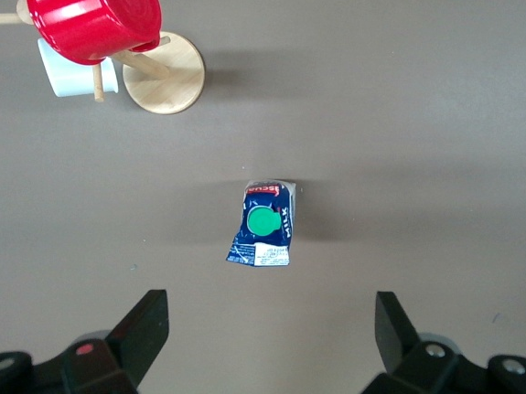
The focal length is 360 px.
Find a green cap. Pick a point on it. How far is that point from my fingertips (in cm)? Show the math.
Where the fingertips would meet: at (271, 312), depth ≈ 16.4 cm
Green cap: at (263, 220), depth ≈ 38.7 cm
Ahead = object depth - fingertip depth = 38.7 - 16.4 = 22.3 cm
Right of the fingertips ≈ -2.2 cm
Down from the fingertips ≈ -1.6 cm
Total distance = sqrt(ahead^2 + right^2 + down^2) = sqrt(22.3^2 + (-2.2)^2 + (-1.6)^2) = 22.5 cm
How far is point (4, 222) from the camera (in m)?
0.585
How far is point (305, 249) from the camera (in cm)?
59.3
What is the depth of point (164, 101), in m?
0.551
